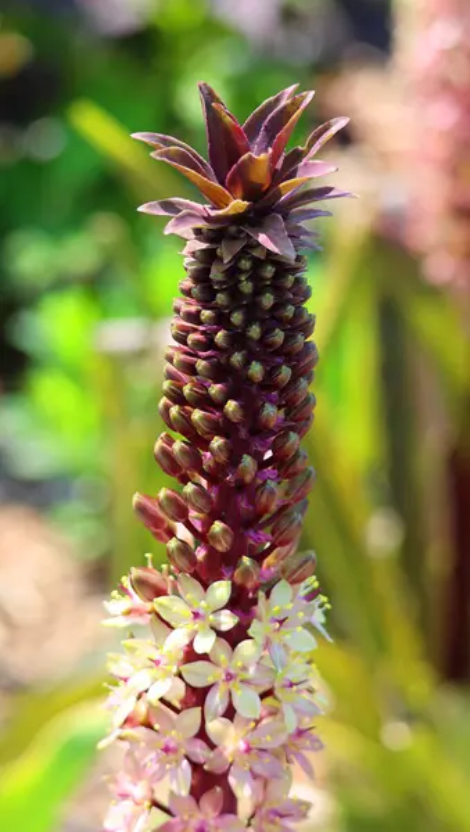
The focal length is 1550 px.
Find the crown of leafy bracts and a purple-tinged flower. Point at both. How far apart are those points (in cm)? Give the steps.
Crown of leafy bracts: pixel (250, 172), depth ~ 36.0 cm
Purple-tinged flower: pixel (172, 746), depth ~ 37.4 cm
Offset in the image plane ~ 13.8 cm
Depth offset = 37.4 - 36.0 = 1.4 cm
Distance = sqrt(offset in the image plane**2 + depth offset**2) = sqrt(13.8**2 + 1.4**2) = 13.9 cm
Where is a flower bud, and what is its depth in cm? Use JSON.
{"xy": [151, 516], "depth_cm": 39.0}
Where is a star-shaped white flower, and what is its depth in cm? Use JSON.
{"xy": [230, 678], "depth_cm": 36.9}
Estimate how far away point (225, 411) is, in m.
0.368
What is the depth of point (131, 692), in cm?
37.6
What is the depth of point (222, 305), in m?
0.369
